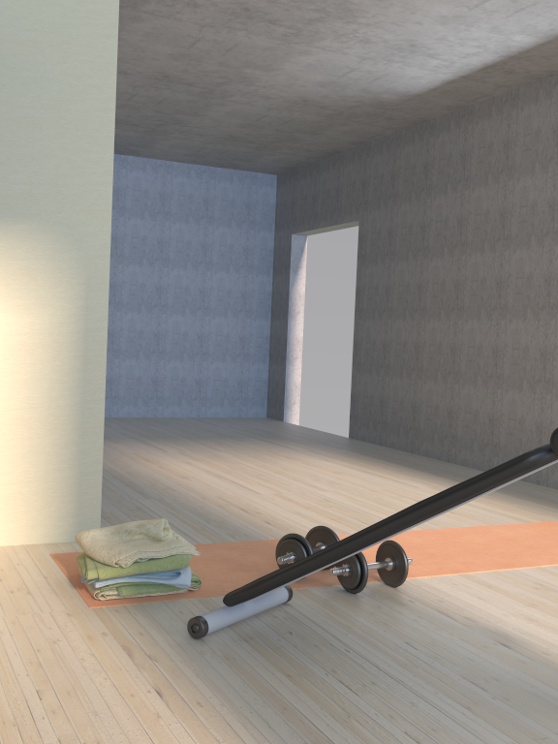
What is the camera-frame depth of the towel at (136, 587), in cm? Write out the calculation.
Edge pixels: (90, 593), (198, 578)
Physical span across the view ≈ 39.9 cm
Span in the image = √((198 - 90)² + (593 - 578)²) = 109 px
Focal length ≈ 860 px
Depth = focal length × physical span / span in the image = 860 × 39.9 / 109 = 314.8 cm
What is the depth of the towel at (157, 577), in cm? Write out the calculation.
Edge pixels: (90, 584), (190, 569)
Physical span across the view ≈ 37.0 cm
Span in the image = √((190 - 90)² + (584 - 569)²) = 101 px
Depth = focal length × physical span / span in the image = 860 × 37.0 / 101 = 315.0 cm
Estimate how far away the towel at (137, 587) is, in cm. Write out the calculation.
Edge pixels: (89, 591), (200, 581)
Physical span across the view ≈ 40.8 cm
Span in the image = √((200 - 89)² + (591 - 581)²) = 111 px
Depth = focal length × physical span / span in the image = 860 × 40.8 / 111 = 316.1 cm
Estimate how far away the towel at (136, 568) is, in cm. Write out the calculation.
Edge pixels: (77, 563), (188, 565)
Physical span across the view ≈ 40.1 cm
Span in the image = √((188 - 77)² + (565 - 563)²) = 111 px
Depth = focal length × physical span / span in the image = 860 × 40.1 / 111 = 310.7 cm
